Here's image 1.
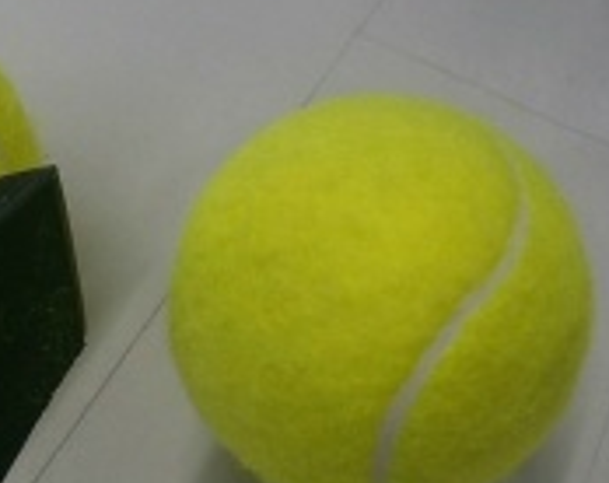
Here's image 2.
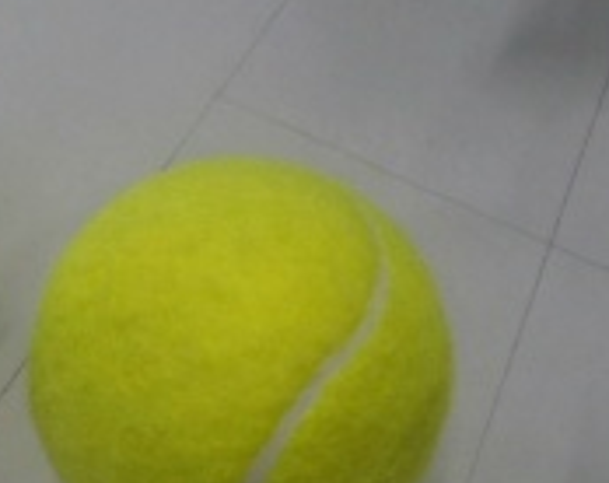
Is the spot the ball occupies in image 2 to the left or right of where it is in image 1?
left

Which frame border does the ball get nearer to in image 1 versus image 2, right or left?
right

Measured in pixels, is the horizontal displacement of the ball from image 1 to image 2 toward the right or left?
left

